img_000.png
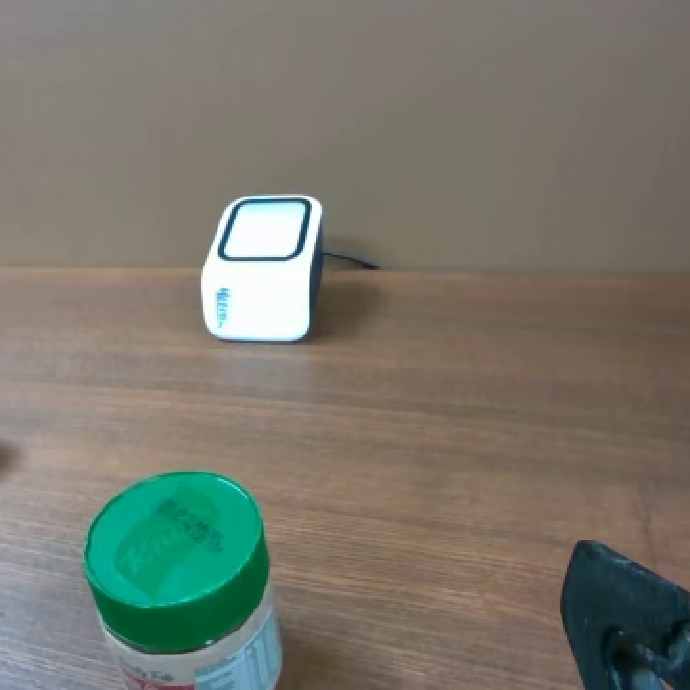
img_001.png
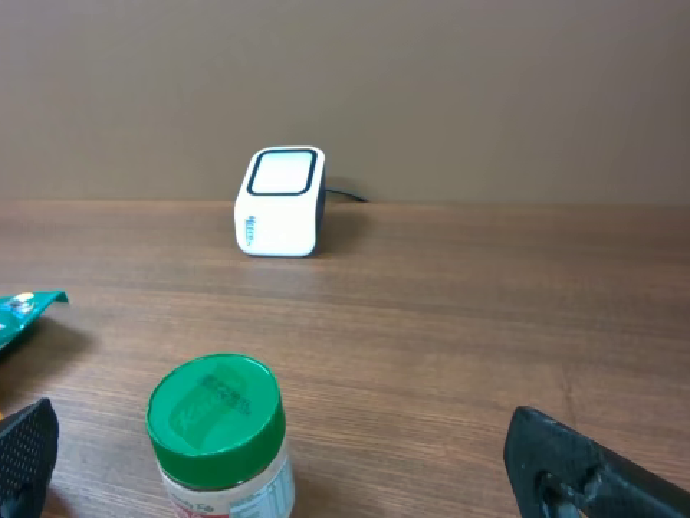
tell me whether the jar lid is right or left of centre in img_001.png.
Left

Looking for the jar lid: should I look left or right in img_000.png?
Left

